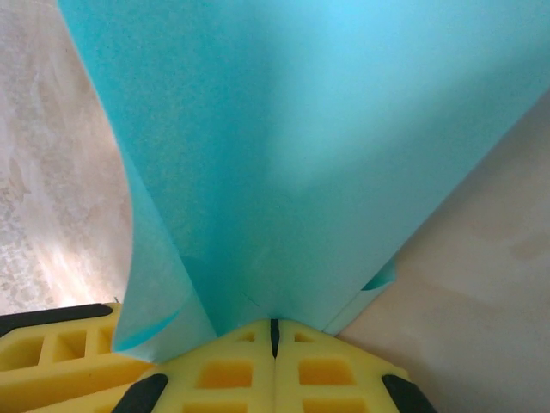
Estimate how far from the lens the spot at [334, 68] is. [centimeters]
6.6
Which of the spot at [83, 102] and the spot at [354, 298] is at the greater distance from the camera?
spot at [83, 102]
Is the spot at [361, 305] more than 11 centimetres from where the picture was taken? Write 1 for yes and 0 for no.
0
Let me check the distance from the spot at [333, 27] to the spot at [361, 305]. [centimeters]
5.8
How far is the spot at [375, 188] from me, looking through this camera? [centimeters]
6.9
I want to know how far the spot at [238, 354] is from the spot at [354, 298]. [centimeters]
2.9
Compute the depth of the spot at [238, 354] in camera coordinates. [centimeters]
7.1
